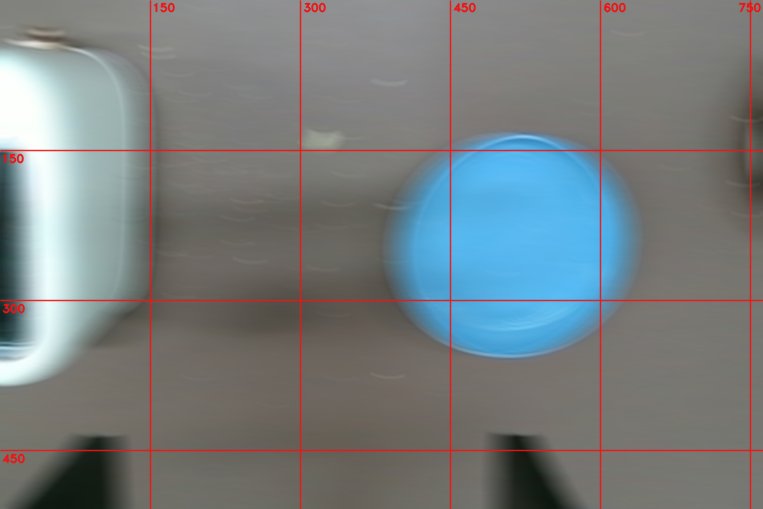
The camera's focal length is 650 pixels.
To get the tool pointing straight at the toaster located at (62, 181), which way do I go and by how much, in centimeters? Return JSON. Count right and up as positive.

{"right_cm": -17, "up_cm": 6}

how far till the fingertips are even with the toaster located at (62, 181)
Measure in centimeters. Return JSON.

{"answer_cm": 25}

